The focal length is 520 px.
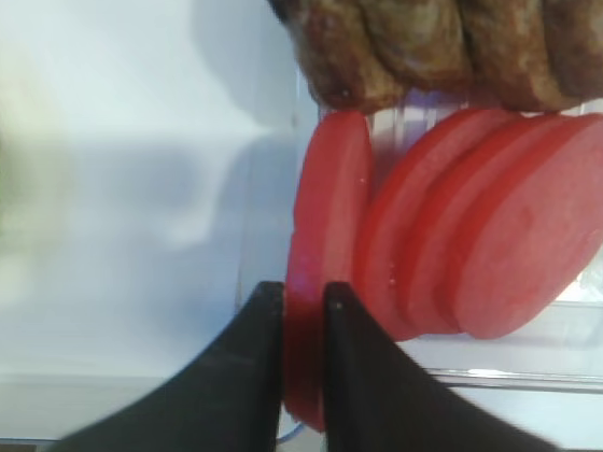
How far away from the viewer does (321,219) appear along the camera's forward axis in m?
0.107

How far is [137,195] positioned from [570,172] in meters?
0.147

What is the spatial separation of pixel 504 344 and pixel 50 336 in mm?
190

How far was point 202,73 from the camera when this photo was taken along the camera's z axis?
0.600 feet

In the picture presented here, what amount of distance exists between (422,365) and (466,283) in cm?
8.4

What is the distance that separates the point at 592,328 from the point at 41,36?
23.6cm

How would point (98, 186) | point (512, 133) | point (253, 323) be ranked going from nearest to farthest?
1. point (253, 323)
2. point (512, 133)
3. point (98, 186)

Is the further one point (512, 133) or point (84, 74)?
point (84, 74)

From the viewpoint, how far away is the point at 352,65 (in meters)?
0.118

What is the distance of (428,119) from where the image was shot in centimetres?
18.1

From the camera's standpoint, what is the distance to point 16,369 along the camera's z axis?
0.230m

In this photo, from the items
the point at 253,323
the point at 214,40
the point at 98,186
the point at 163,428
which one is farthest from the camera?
the point at 98,186

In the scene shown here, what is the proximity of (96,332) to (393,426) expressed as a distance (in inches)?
7.41

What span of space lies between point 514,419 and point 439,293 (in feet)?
0.370

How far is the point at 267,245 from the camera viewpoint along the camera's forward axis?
206 mm

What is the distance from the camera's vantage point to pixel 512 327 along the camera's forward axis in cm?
17.5

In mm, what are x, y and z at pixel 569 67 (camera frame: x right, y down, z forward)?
(68, -40, 133)

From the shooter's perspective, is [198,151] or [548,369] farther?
[548,369]

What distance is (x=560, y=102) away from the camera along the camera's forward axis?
143 mm

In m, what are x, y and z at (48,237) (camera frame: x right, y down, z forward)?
(-0.099, 0.004, 0.208)

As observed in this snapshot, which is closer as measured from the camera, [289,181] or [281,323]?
[281,323]

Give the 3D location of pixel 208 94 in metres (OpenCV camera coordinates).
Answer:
(-0.033, -0.047, 0.186)

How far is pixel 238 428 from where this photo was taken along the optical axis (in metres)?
0.061
